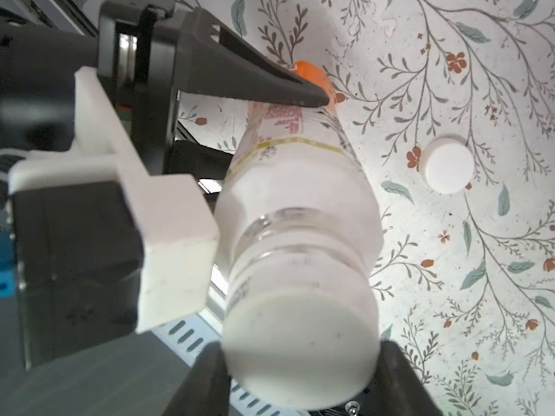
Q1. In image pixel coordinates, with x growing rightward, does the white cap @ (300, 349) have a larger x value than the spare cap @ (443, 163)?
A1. no

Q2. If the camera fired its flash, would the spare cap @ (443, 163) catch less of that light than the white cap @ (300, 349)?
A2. yes

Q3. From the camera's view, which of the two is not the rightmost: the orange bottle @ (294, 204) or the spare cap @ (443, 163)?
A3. the orange bottle

